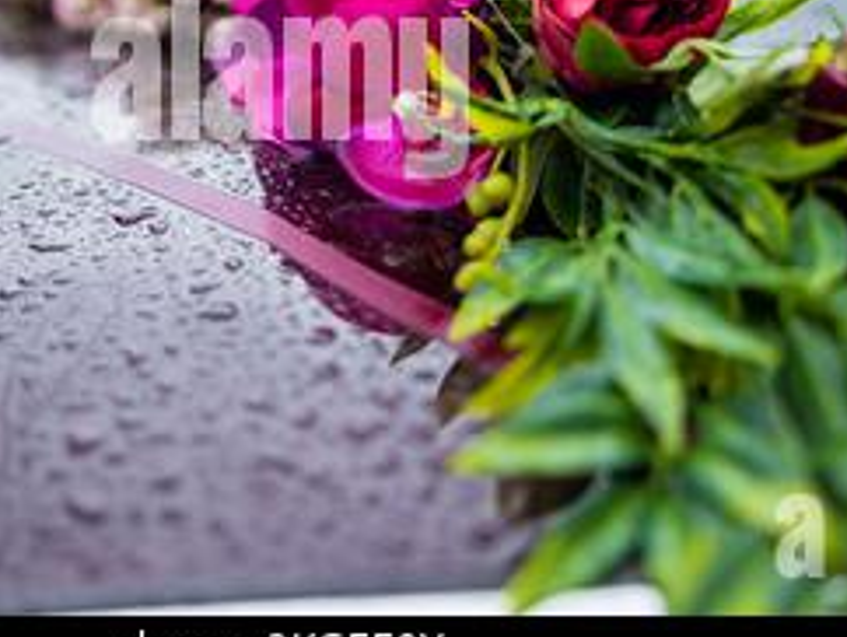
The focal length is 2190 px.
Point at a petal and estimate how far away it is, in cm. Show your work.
Location: (411, 169)
Endpoints: (337, 155), (481, 176)
Apparent size = √((481 - 337)² + (176 - 155)²) = 146 px
Physical size ≈ 6.9 cm
Depth = focal length · physical size / apparent size = 2190 · 6.9 / 146 = 103.5 cm
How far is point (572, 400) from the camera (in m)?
0.86
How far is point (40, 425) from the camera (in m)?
0.91
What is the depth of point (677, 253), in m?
0.92
